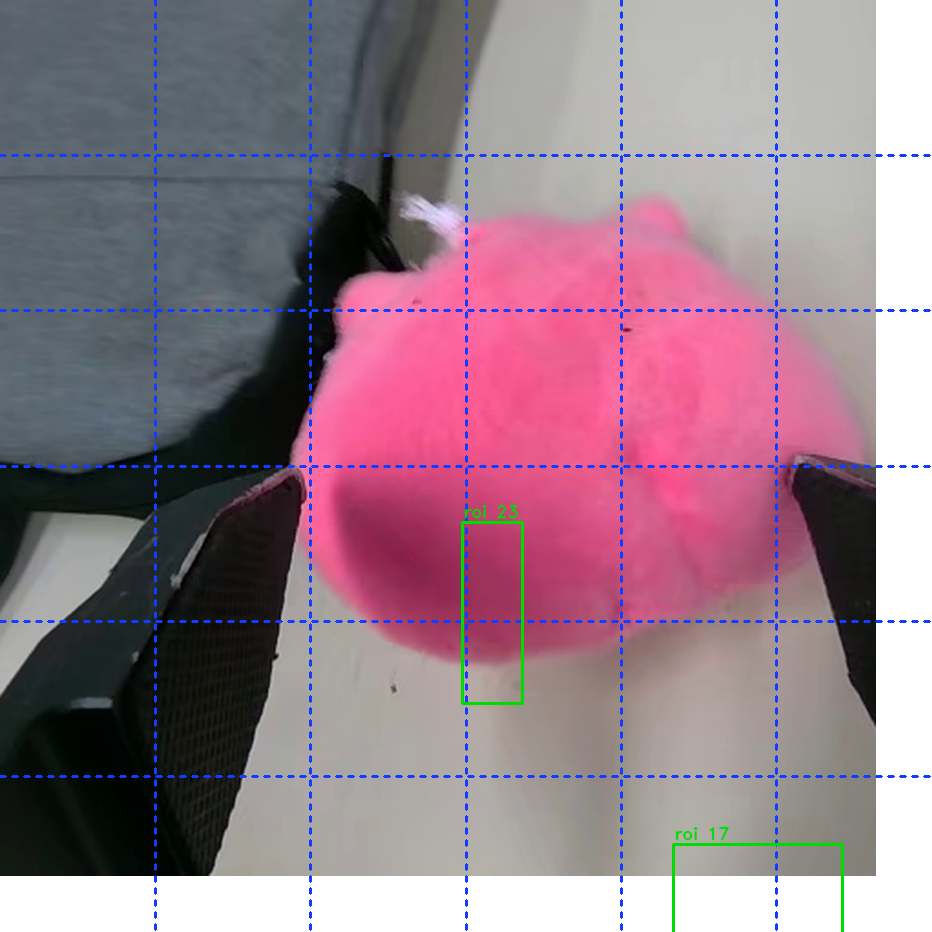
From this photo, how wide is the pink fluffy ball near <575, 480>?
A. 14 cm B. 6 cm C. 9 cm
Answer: C. 9 cm
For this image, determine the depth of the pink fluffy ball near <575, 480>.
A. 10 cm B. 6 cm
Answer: A. 10 cm
